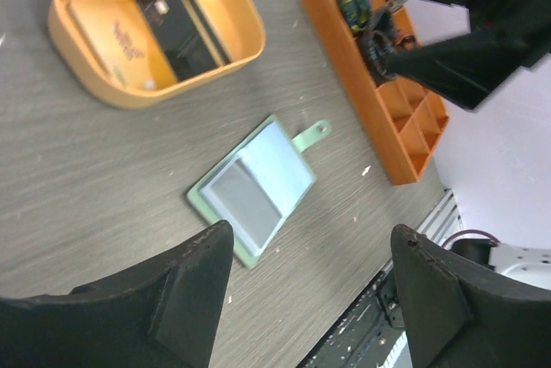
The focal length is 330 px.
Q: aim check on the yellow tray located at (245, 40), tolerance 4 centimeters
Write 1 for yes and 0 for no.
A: 0
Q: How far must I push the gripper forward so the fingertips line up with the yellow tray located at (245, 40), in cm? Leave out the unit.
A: 28.5
